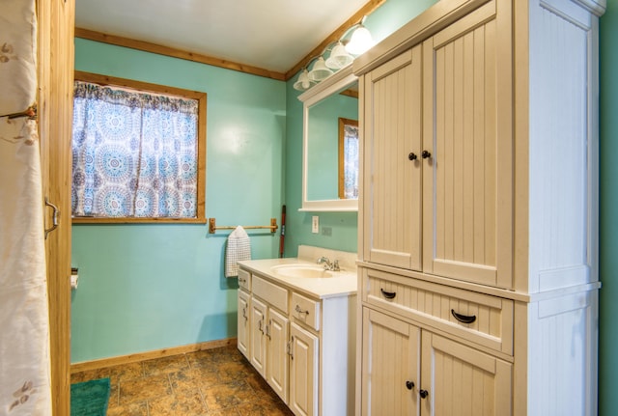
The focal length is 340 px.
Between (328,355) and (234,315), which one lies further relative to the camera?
(234,315)

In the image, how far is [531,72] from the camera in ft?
3.33

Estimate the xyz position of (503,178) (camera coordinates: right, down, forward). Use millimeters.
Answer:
(604, -93, 1062)

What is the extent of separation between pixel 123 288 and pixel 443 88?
9.03 feet

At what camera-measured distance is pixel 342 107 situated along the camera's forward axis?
2.44 metres

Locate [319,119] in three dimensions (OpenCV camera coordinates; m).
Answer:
(0.08, -0.72, 2.75)

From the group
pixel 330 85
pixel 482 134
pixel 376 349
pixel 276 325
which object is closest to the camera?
pixel 482 134

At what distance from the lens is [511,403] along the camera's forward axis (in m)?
1.03

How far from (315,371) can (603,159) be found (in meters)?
1.52

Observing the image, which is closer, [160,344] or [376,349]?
[376,349]

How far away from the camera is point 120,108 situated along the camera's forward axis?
2771 mm

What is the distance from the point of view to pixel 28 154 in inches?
21.8

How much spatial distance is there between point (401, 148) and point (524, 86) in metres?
0.52

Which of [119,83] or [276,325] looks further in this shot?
[119,83]

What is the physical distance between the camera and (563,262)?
1.10m

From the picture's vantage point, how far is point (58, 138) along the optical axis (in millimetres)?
842

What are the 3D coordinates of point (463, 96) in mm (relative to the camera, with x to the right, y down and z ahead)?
(540, -393, 1198)

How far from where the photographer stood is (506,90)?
3.47 feet

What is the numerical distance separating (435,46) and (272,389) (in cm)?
223

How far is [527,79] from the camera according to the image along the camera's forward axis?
3.32 feet

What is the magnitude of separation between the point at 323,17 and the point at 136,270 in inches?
96.8

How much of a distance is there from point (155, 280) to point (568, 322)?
280 cm

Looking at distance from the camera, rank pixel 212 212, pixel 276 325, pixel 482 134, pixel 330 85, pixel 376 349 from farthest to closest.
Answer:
1. pixel 212 212
2. pixel 330 85
3. pixel 276 325
4. pixel 376 349
5. pixel 482 134
